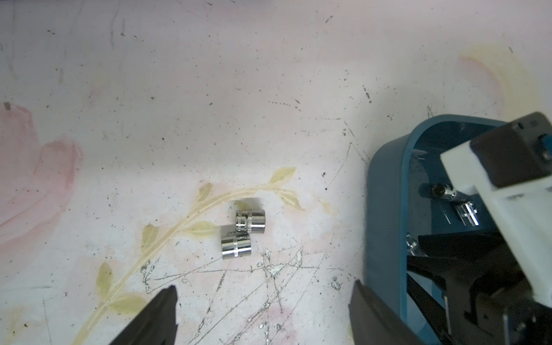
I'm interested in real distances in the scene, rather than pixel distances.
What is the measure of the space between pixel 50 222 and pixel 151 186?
0.078 meters

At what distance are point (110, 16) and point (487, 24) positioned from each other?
1.426ft

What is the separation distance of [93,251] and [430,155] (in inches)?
13.44

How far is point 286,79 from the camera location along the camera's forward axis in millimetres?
239

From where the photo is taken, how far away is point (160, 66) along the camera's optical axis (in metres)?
0.209

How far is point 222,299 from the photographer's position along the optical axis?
21.1 cm

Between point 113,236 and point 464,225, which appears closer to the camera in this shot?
point 113,236

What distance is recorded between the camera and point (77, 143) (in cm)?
18.9

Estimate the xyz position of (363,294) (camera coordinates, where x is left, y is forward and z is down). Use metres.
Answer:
(-0.032, 0.091, 0.042)

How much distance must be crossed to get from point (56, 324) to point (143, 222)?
9.4 centimetres

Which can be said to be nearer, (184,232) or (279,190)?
(184,232)

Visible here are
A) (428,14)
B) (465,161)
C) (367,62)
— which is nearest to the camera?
(465,161)

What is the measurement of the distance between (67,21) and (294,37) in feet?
0.670

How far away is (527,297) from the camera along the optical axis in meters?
0.136

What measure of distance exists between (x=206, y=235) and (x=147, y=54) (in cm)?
16.2

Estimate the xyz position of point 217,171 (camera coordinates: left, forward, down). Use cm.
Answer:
(5.4, 21.7, -0.1)

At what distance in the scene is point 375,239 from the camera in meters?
0.224

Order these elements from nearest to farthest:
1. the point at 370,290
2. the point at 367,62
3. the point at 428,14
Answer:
the point at 370,290
the point at 367,62
the point at 428,14

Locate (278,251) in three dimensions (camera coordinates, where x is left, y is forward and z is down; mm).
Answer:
(-1, 226, 69)

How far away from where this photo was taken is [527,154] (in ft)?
0.420

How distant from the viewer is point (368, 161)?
25.6 centimetres

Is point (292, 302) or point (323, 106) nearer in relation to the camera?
point (292, 302)

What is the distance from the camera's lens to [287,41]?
24.2cm
